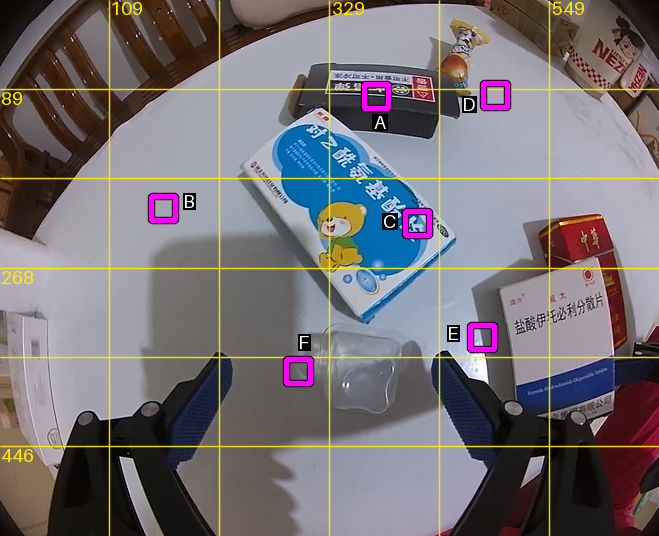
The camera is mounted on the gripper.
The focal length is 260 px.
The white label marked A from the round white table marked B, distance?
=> 165 millimetres
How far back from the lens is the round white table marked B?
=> 163 millimetres
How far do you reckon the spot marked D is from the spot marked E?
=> 195 millimetres
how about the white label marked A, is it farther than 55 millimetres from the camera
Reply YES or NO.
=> YES
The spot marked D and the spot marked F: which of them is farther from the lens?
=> The spot marked D
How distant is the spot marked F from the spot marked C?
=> 95 millimetres
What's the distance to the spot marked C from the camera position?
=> 115 millimetres
